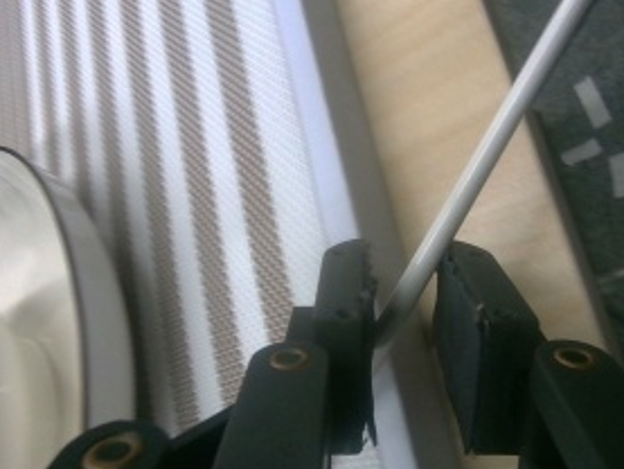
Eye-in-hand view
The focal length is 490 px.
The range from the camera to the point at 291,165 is 13.5 cm.
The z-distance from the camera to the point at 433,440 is 11.0 cm.
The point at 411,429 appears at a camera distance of 10.6 cm.
